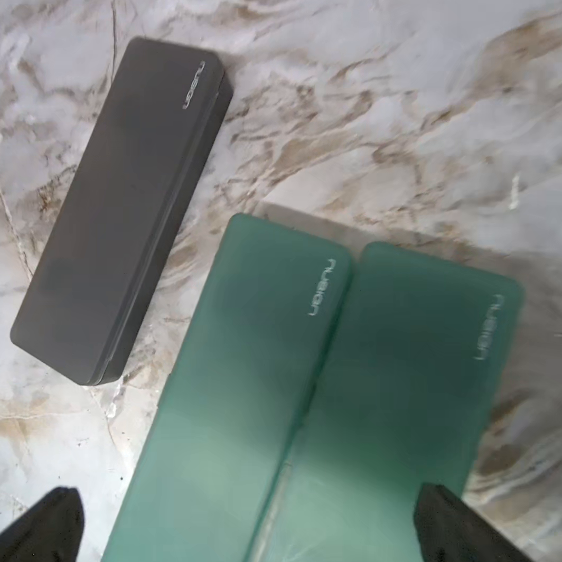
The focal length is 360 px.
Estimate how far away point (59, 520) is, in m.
0.087
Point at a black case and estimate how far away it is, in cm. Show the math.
Position in the image: (84, 307)
Edge pixels: (58, 371), (187, 47)
Size in pixels = √((187 − 58)² + (371 − 47)²) = 349 px
True size ≈ 19.7 cm
Distance = focal length × true size / size in pixels = 360 × 19.7 / 349 = 20.3 cm
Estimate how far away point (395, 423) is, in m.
0.153
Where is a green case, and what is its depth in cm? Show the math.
Position in the image: (235, 399)
Edge pixels: (159, 402), (285, 450)
Size in pixels = √((285 − 159)² + (450 − 402)²) = 135 px
True size ≈ 6.8 cm
Distance = focal length × true size / size in pixels = 360 × 6.8 / 135 = 18.1 cm
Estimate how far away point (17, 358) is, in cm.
25.1
